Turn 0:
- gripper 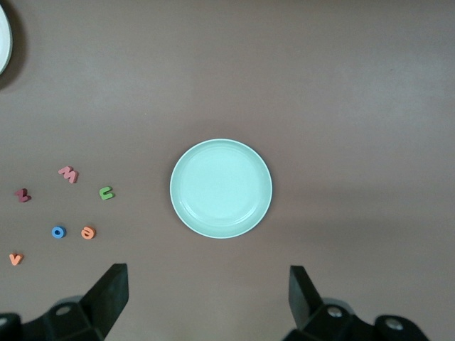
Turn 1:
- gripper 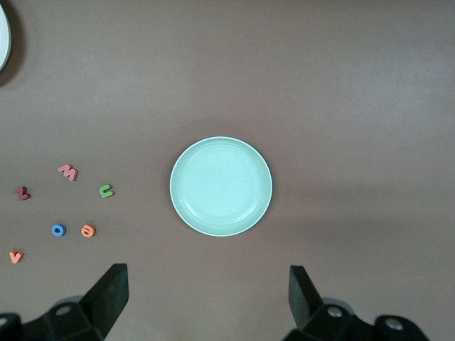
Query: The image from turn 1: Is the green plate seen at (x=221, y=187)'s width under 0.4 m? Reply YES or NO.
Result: YES
